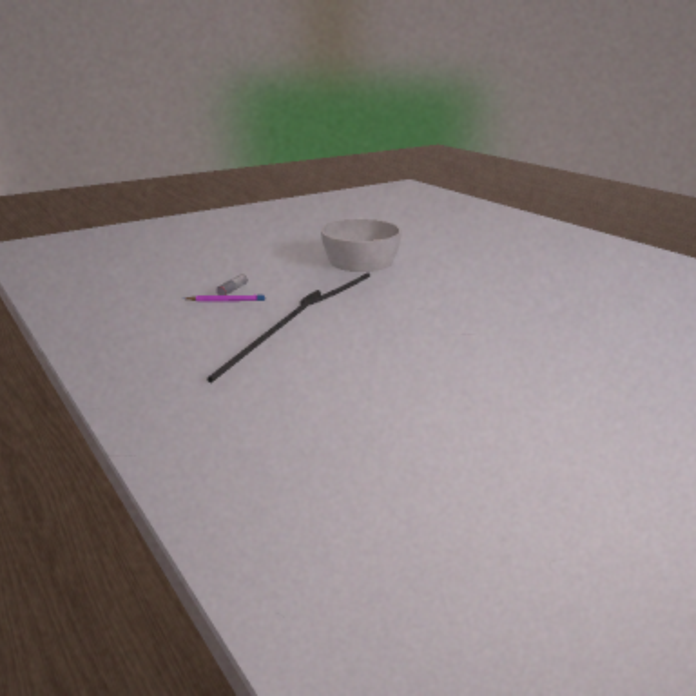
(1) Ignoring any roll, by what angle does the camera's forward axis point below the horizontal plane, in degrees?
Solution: 27
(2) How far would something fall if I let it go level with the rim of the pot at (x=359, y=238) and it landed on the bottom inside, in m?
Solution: 0.04
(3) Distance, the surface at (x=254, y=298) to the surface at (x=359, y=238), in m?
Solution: 0.24
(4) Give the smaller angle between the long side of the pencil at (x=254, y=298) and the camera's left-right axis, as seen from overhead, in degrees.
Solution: 1
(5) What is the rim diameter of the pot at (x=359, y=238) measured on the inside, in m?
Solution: 0.11
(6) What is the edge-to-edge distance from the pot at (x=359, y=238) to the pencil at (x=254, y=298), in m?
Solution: 0.14
